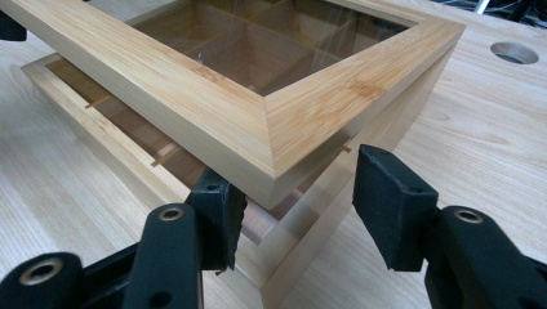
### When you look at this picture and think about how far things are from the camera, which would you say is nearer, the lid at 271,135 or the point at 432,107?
the lid at 271,135

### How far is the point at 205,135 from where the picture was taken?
7.9 cm

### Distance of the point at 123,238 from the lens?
19.3 cm

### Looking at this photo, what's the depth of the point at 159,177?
13.6 cm

